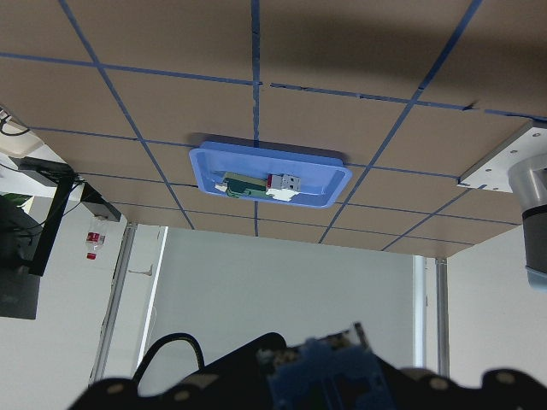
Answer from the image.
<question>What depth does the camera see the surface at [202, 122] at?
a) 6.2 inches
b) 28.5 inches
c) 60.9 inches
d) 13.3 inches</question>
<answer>b)</answer>
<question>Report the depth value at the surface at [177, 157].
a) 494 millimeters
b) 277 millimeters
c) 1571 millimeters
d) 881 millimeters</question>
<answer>d)</answer>
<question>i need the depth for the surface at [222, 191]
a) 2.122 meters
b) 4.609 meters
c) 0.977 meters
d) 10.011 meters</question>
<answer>c)</answer>
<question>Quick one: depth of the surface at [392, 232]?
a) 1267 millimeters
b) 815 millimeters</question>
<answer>a)</answer>
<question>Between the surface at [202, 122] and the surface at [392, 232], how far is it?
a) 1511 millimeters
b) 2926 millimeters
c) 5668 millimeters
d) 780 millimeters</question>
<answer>d)</answer>
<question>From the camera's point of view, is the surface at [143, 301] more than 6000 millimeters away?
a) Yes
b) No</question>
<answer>b)</answer>
